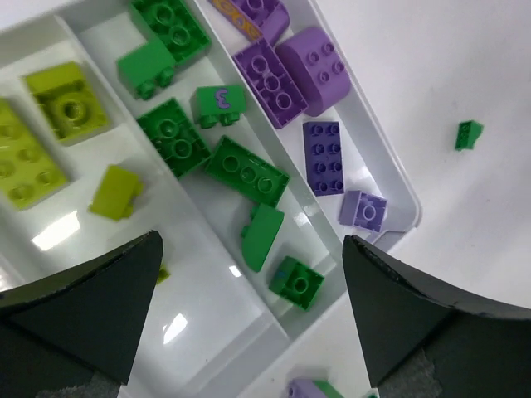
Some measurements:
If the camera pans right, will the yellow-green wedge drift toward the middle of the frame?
no
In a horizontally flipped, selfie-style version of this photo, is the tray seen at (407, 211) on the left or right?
left
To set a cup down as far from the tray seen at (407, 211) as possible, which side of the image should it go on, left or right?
left
